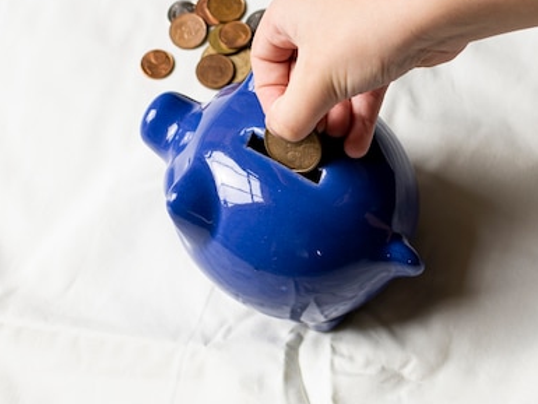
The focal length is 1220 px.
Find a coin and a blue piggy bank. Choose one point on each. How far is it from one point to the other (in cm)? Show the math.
Coin: at (295, 151), depth: about 49.5 cm
Blue piggy bank: at (284, 210), depth: about 49.4 cm
Offset in the image plane: about 2.4 cm
Depth offset = 49.5 - 49.4 = 0.1 cm
Total distance = sqrt(offset in the image plane^2 + depth offset^2) = sqrt(2.4^2 + 0.1^2) = 2.4 cm
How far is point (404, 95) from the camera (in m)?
0.63
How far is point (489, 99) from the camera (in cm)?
62.6
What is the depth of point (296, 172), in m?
0.50
